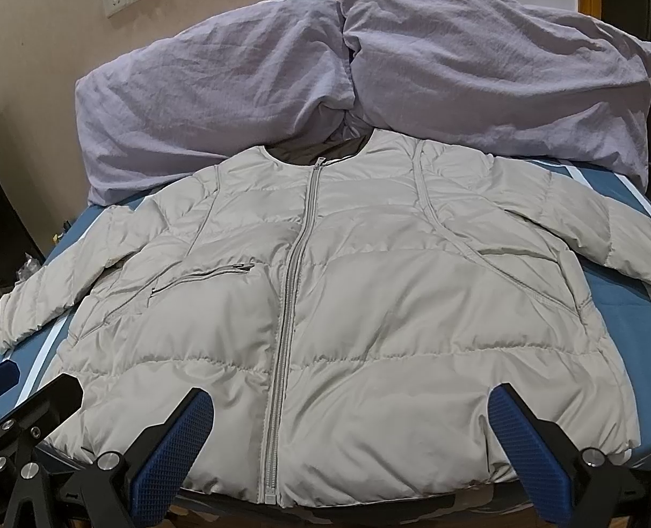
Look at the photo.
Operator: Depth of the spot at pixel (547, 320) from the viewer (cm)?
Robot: Approximately 21.1 cm
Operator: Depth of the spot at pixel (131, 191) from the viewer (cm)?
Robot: Approximately 59.0 cm
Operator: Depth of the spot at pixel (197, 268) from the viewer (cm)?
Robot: Approximately 31.0 cm
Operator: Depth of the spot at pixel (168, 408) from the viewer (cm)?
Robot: Approximately 19.0 cm
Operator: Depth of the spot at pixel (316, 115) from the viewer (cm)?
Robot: Approximately 53.5 cm
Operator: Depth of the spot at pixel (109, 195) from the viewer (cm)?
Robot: Approximately 58.5 cm
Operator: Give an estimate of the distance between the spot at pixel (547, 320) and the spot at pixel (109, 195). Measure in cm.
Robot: Approximately 75.9 cm
